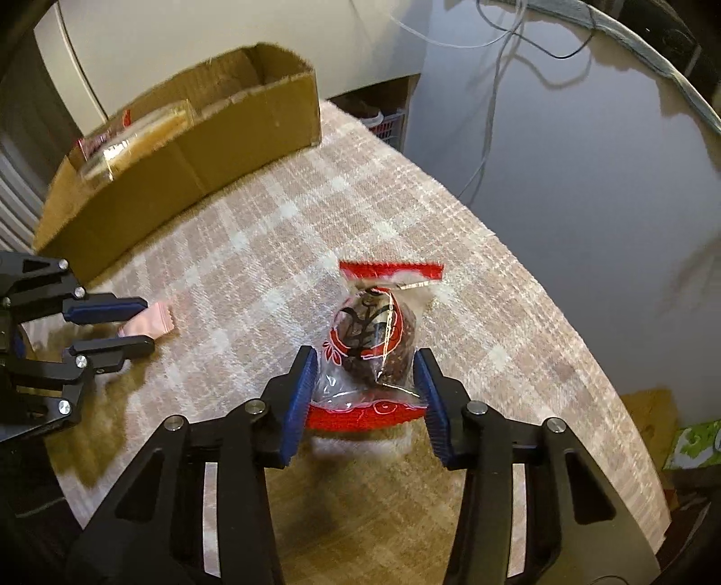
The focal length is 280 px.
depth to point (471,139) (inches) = 21.3
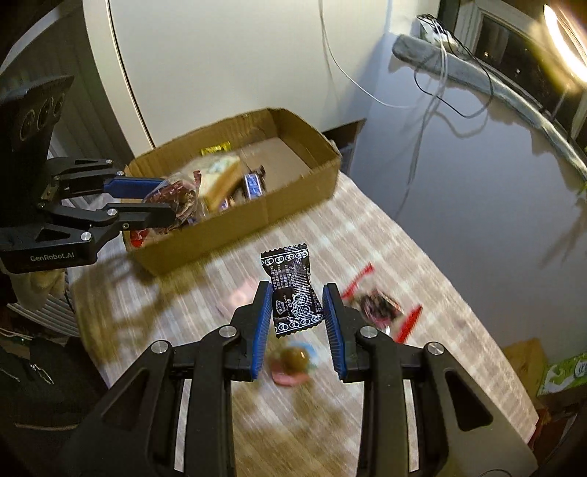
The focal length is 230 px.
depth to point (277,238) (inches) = 10.3
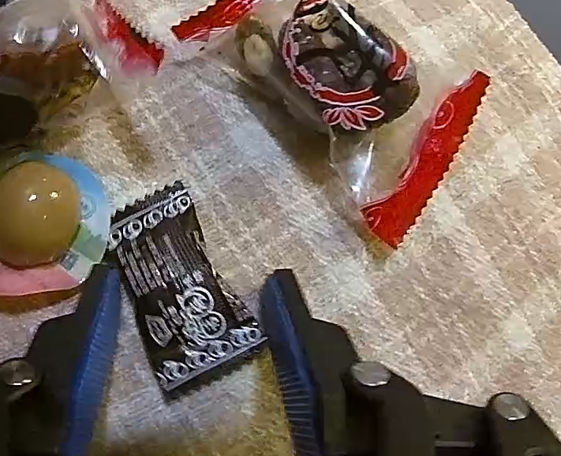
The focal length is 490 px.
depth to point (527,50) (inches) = 6.8
